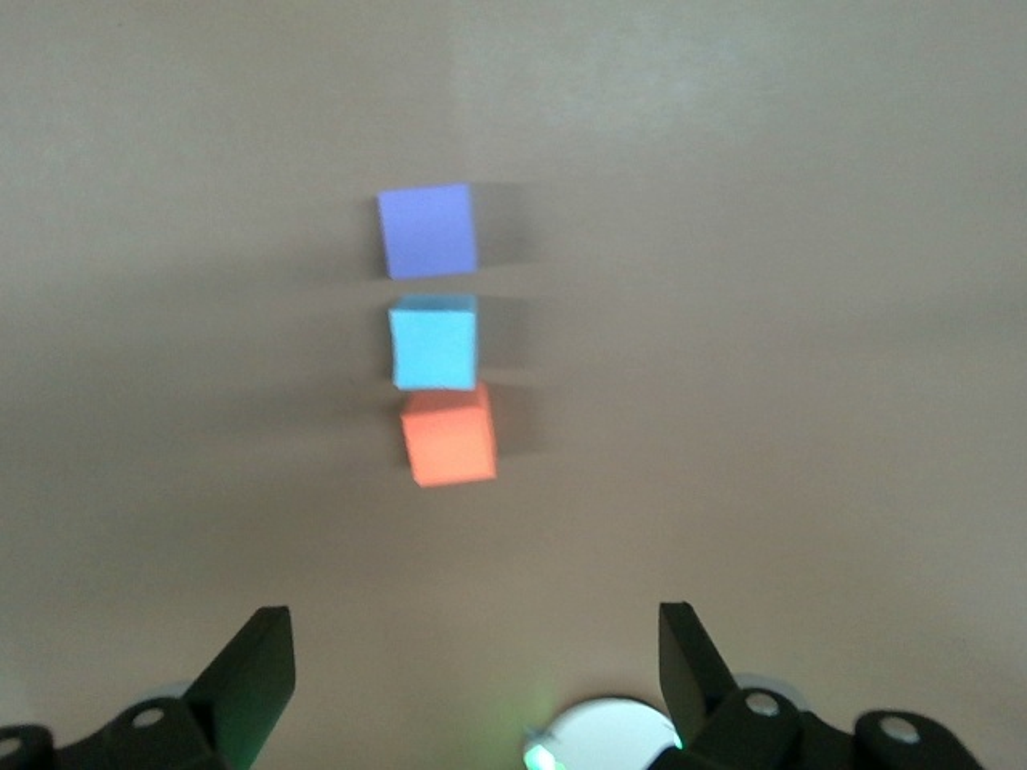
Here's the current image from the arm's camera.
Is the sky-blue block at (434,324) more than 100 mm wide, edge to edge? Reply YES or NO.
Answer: NO.
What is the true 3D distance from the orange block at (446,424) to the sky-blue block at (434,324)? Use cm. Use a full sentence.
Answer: The straight-line distance between the orange block at (446,424) and the sky-blue block at (434,324) is 8 cm.
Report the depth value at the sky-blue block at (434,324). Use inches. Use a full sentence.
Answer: The sky-blue block at (434,324) is at a depth of 18 in.
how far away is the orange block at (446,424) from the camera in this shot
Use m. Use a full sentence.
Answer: The orange block at (446,424) has a depth from the camera of 0.48 m.
